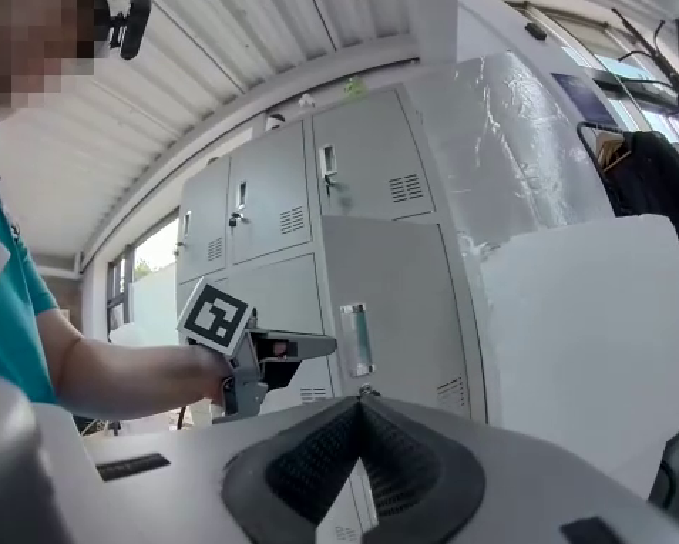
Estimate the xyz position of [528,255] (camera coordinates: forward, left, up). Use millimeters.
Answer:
(254, -282, 31)

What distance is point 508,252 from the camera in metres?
0.267

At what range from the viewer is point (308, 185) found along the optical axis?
0.555m

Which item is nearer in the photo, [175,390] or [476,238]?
[175,390]

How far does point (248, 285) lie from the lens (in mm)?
570

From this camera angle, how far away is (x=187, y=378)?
203mm

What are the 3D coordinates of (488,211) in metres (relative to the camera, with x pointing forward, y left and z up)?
(0.422, -0.340, 0.146)

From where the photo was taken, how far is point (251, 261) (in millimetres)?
580

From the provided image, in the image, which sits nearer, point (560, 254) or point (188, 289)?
point (560, 254)

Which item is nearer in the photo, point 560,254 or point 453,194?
point 560,254

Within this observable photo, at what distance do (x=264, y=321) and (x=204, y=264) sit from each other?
318 mm

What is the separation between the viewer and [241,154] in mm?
685

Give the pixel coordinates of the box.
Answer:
(587, 343)

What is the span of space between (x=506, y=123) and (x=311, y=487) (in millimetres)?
764

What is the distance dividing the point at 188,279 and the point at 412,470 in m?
0.834

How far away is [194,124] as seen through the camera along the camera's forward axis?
149.1 cm

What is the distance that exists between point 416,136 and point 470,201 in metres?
0.212

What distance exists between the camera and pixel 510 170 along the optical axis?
415 mm
